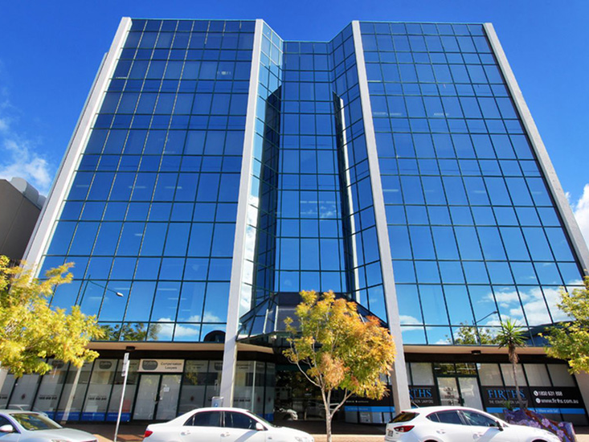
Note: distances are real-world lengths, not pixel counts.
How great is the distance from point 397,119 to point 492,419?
20.6m

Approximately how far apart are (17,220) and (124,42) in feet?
57.0

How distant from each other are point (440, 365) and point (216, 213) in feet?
55.1

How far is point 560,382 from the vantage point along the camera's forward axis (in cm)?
1925

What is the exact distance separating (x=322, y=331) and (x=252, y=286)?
7851 millimetres

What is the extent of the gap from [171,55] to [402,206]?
77.1ft

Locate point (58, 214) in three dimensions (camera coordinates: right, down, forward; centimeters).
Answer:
(-1541, -44, 2135)

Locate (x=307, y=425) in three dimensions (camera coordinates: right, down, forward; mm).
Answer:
(743, 11854, 19018)

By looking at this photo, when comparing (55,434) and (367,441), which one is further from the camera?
(367,441)

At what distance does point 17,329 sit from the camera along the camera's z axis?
12.3 meters

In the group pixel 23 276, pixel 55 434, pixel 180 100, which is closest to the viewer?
pixel 55 434

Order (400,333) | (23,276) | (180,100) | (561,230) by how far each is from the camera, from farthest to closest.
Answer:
(180,100), (561,230), (400,333), (23,276)

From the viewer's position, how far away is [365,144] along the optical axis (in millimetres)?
24145

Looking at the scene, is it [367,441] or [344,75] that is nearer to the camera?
[367,441]

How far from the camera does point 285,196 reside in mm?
25545

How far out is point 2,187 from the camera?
2334 centimetres

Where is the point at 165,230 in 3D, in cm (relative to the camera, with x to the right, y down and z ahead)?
(-835, 60, 2114)

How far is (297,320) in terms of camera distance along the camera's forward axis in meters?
17.3

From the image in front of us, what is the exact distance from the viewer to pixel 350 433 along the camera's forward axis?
16.2m

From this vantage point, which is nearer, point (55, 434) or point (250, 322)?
point (55, 434)

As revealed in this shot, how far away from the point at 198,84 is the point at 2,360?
22.7 metres

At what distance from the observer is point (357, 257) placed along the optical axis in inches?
864

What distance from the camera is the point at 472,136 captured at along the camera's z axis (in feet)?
80.5
